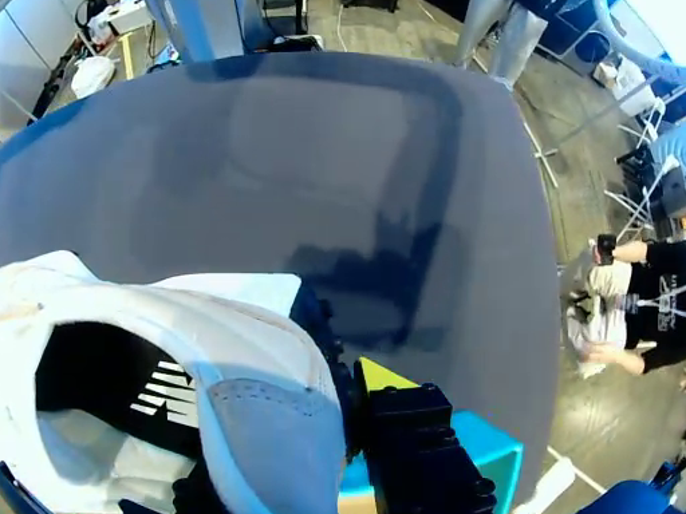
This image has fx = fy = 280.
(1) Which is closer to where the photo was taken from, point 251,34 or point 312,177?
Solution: point 312,177
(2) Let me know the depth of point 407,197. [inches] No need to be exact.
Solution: 16 inches
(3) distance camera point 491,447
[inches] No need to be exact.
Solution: 10 inches
